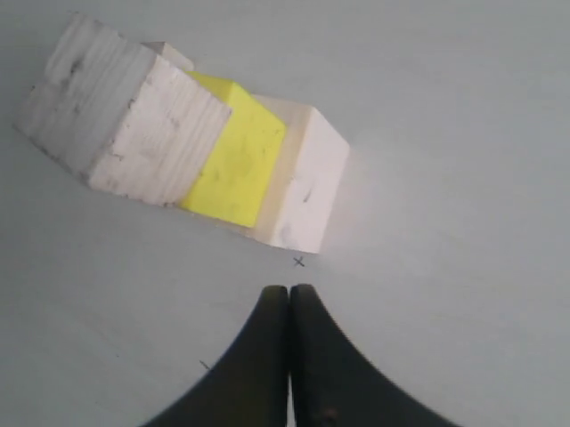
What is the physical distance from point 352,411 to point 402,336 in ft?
0.76

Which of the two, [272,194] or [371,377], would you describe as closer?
[371,377]

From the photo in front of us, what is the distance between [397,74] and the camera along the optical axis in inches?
12.12

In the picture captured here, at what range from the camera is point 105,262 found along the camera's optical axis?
38.7 centimetres

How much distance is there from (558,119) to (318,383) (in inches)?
10.23

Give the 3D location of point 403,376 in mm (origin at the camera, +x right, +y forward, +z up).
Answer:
(74, 272, -111)

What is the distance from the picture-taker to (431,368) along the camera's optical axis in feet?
0.87

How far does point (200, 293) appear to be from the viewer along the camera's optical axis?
342 mm

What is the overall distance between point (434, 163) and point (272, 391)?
0.805 ft

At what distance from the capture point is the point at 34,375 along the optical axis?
400mm

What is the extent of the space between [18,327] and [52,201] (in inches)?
4.83

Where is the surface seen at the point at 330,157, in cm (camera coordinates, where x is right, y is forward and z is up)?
(3.1, 28.3, 2.5)

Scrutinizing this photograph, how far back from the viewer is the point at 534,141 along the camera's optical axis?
0.27 meters

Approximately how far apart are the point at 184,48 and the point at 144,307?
226 millimetres

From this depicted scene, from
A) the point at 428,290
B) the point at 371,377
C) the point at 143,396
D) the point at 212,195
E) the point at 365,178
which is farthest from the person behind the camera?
the point at 143,396

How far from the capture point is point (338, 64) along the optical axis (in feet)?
1.07

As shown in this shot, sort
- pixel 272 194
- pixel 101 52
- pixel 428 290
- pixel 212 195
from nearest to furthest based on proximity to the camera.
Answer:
pixel 101 52 → pixel 212 195 → pixel 272 194 → pixel 428 290

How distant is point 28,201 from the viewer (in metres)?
0.44

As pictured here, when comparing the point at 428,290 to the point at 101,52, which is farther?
the point at 428,290

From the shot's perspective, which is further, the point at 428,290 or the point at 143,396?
the point at 143,396

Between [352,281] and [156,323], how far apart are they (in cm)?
16.6

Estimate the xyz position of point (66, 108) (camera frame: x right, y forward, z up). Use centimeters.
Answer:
(-7.7, 15.7, 3.2)

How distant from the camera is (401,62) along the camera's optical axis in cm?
30.9
